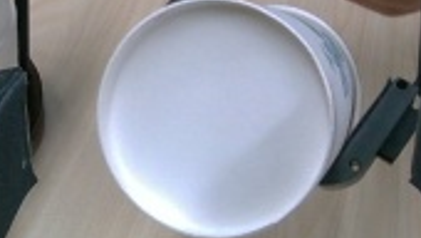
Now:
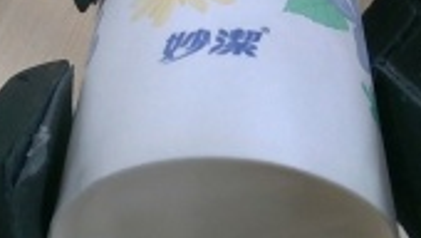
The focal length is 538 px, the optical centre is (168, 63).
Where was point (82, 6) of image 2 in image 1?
moved
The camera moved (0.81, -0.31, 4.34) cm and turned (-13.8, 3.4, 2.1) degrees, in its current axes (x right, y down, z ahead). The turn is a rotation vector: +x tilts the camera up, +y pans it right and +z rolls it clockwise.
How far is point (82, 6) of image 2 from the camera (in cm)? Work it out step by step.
Match in image 1: it moved, so can't triangulate
Depth ~ 11.1 cm
